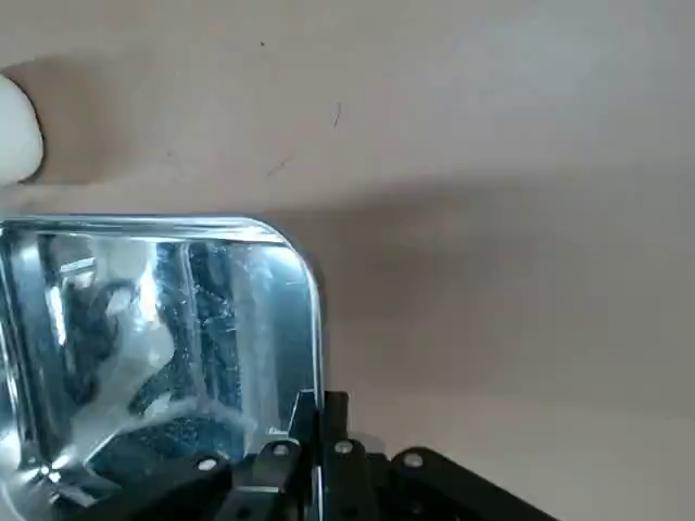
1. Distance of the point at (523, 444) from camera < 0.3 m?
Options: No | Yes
No
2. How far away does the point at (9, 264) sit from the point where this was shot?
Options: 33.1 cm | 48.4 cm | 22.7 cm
22.7 cm
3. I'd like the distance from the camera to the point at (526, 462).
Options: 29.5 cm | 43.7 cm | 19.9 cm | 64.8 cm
43.7 cm
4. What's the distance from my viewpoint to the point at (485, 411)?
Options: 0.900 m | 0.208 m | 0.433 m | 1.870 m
0.433 m
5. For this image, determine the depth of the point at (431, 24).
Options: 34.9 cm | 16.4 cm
34.9 cm
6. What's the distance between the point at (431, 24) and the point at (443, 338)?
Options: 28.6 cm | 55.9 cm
28.6 cm
